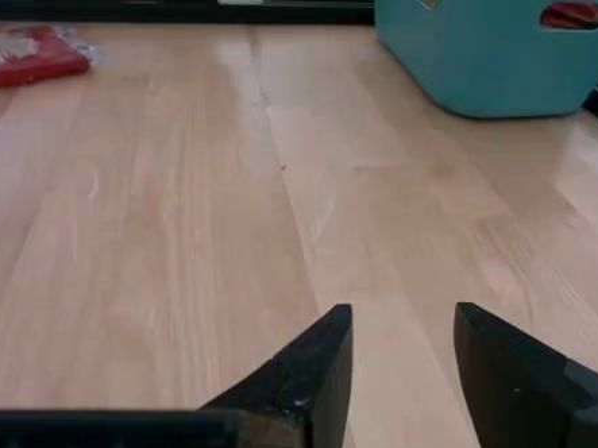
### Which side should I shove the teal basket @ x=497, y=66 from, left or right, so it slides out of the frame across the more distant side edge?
right

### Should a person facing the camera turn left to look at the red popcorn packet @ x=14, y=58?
no

